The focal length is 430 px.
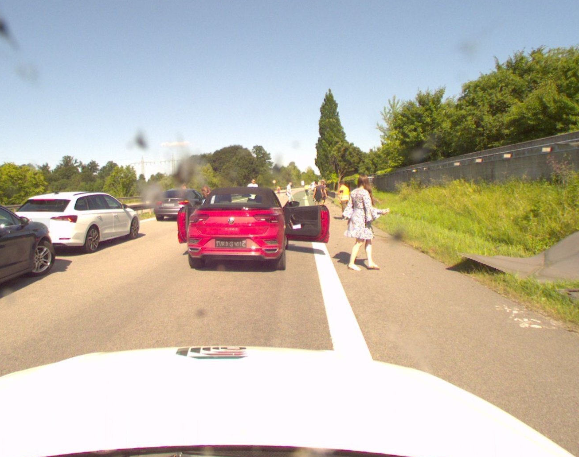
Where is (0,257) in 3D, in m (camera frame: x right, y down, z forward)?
(-4.22, 0.46, 5.65)

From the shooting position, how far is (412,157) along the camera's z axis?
1299 inches

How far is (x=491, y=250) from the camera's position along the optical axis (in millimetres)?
10629

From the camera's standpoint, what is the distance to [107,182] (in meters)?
71.6

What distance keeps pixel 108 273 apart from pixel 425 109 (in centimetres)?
2614

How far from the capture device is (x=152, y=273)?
732cm

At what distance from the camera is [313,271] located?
7.83m

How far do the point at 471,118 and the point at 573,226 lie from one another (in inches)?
444

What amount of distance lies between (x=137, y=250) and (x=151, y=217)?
10830 millimetres

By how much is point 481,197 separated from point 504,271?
33.5 feet

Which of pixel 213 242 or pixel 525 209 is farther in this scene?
pixel 525 209

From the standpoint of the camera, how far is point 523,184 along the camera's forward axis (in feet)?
50.4

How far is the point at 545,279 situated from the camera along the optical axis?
24.0ft

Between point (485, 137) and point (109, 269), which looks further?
point (485, 137)

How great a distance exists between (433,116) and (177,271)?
1011 inches

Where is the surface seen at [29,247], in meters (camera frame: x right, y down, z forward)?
(-4.34, 0.35, 6.53)

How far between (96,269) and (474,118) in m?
18.5

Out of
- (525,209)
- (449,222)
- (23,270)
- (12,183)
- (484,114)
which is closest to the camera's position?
(23,270)

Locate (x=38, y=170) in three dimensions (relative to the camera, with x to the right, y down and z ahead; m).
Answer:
(-27.91, -6.12, 42.91)

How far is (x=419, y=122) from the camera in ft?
98.0

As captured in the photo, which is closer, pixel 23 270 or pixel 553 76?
pixel 23 270

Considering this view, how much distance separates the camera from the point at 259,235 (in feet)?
24.3

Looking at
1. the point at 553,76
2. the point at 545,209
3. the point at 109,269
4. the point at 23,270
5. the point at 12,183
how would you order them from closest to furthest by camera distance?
1. the point at 23,270
2. the point at 109,269
3. the point at 545,209
4. the point at 553,76
5. the point at 12,183
